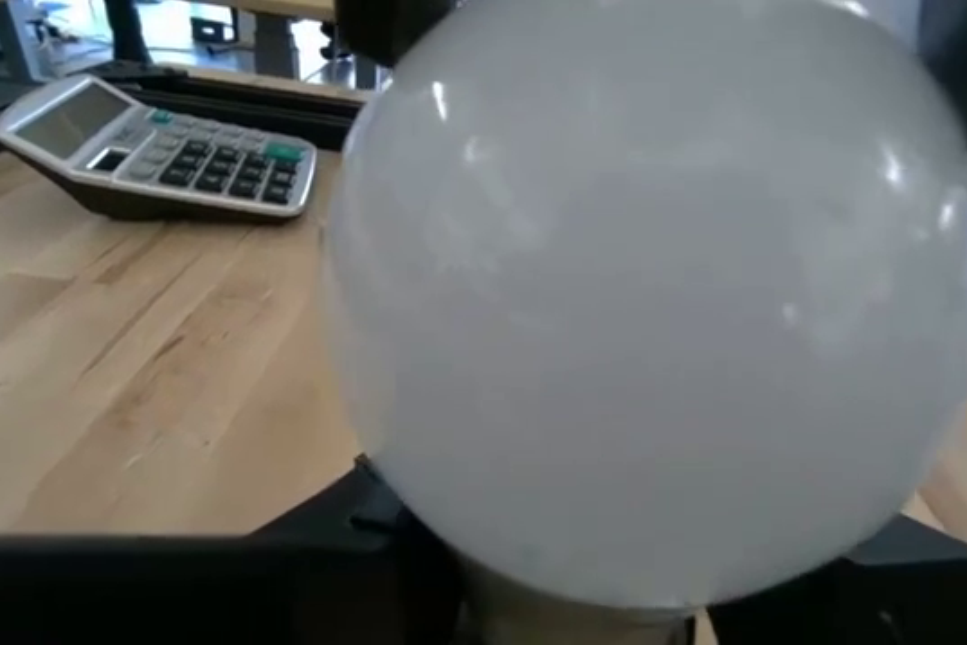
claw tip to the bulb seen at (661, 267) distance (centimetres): 6.5
